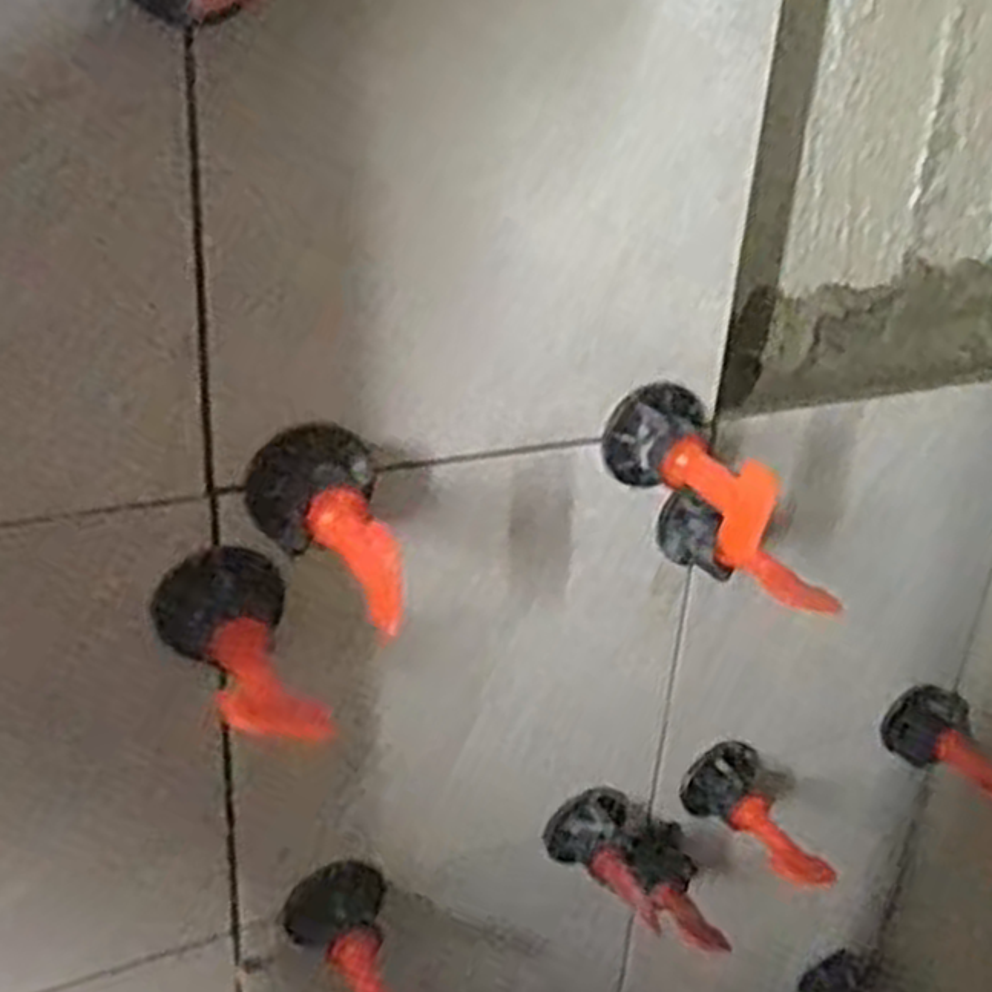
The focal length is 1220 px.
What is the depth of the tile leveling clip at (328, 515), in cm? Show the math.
Edges: (243, 475), (404, 608)
Real size ≈ 5.2 cm
Size in pixels = √((404 - 243)² + (608 - 475)²) = 209 px
Distance = focal length × real size / size in pixels = 1220 × 5.2 / 209 = 30.4 cm
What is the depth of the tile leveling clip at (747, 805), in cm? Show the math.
Edges: (716, 743), (811, 888)
Real size ≈ 6.1 cm
Size in pixels = √((811 - 716)² + (888 - 743)²) = 173 px
Distance = focal length × real size / size in pixels = 1220 × 6.1 / 173 = 43.0 cm
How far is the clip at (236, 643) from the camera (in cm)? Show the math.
Edges: (205, 546), (271, 740)
Real size ≈ 5.0 cm
Size in pixels = √((271 - 205)² + (740 - 546)²) = 205 px
Distance = focal length × real size / size in pixels = 1220 × 5.0 / 205 = 29.8 cm
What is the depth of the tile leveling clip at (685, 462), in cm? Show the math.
Edges: (618, 402), (763, 546)
Real size ≈ 5.7 cm
Size in pixels = √((763 - 618)² + (546 - 402)²) = 204 px
Distance = focal length × real size / size in pixels = 1220 × 5.7 / 204 = 34.1 cm
